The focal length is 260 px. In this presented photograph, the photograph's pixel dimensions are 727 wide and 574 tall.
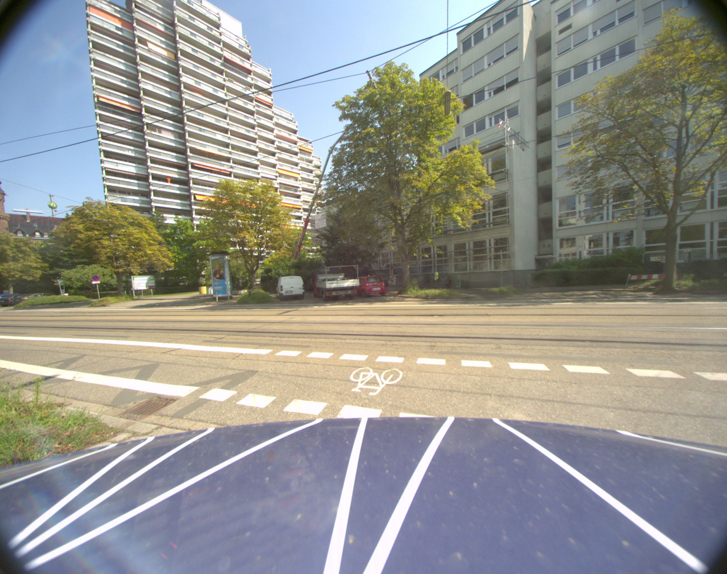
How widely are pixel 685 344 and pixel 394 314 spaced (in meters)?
6.66

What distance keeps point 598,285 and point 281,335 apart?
20.7 meters

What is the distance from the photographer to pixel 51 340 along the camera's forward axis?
849 cm

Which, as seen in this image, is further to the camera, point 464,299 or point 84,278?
point 84,278

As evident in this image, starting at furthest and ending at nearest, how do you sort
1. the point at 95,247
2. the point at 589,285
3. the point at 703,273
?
the point at 95,247 → the point at 589,285 → the point at 703,273

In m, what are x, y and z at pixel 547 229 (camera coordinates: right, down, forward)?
(22.45, -7.46, 31.41)

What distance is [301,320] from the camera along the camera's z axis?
383 inches

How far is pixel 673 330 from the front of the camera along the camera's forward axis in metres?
5.46

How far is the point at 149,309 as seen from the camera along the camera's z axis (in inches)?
755

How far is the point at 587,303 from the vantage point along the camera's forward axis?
32.7 ft

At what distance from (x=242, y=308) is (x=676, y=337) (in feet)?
57.3

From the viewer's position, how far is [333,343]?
6225 mm

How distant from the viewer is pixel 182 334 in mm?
8358

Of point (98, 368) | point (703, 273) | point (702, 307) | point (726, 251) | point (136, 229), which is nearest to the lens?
point (98, 368)

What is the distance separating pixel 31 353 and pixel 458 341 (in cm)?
1116

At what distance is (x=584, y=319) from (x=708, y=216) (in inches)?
952

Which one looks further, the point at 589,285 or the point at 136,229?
the point at 136,229

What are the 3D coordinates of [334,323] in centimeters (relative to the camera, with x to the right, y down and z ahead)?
(-103, 115, 866)

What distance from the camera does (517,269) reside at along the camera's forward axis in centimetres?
2116

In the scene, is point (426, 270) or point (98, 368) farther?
point (426, 270)

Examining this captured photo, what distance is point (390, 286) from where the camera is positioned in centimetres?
2678

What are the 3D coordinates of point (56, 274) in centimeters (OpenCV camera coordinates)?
(-4991, -242, 4126)

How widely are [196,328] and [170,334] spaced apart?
950 mm
